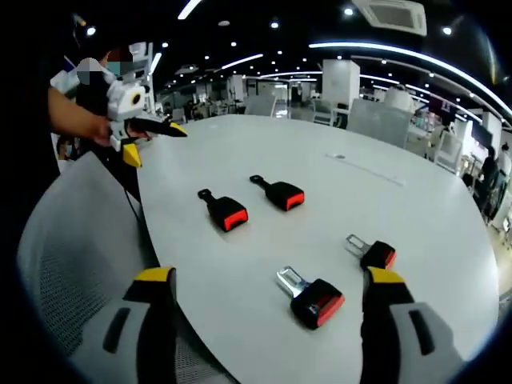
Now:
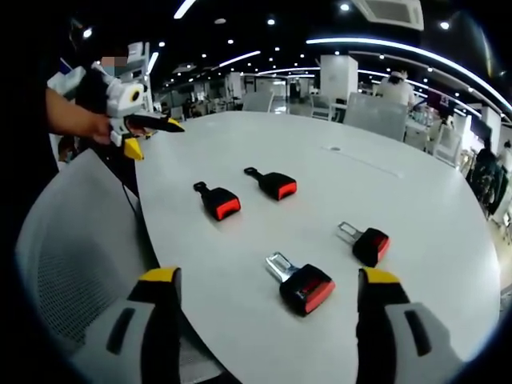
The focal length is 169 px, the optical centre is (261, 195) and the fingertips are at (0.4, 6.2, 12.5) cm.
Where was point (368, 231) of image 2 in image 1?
[376, 244]
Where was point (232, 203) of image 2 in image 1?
[240, 214]
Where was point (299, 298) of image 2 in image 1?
[311, 313]
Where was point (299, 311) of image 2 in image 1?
[309, 325]
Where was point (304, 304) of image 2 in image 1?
[316, 319]
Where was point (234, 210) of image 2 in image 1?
[241, 221]
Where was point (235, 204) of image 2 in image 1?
[243, 215]
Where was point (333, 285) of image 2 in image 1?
[343, 299]
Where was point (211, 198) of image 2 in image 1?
[218, 209]
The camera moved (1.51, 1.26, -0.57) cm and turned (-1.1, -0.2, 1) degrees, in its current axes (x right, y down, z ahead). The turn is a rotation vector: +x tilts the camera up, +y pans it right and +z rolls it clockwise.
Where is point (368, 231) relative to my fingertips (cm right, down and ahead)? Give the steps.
Same point in image 1: (376, 244)
Lens distortion: too large to triangulate
Depth by eye ≈ 20.8 cm
Right of the camera ≈ 15.6 cm
Down from the camera ≈ 5.2 cm
Offset = (right, down, depth) - fingertips = (15.6, 5.2, 20.8) - (0.4, 6.2, 12.5) = (15.2, -1.0, 8.3) cm
Between the fingers? no
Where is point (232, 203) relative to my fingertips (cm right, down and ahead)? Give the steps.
Same point in image 1: (240, 214)
Lens distortion: small
Corrected for the turn = (240, 214) rotated by (1.1, 0.2, -1) degrees = (241, 211)
Parallax in x = 241 - 232 = 9 px, too small to triangulate
Depth by eye ≈ 28.3 cm
Right of the camera = (x - centre x) · depth / focal length = (232 - 261) · 28.3 / 169 = -4.9 cm
Down from the camera = (y - centre y) · depth / focal length = (203 - 195) · 28.3 / 169 = 1.3 cm
Offset = (right, down, depth) - fingertips = (-4.9, 1.3, 28.3) - (0.4, 6.2, 12.5) = (-5.3, -4.9, 15.8) cm
Between the fingers? no
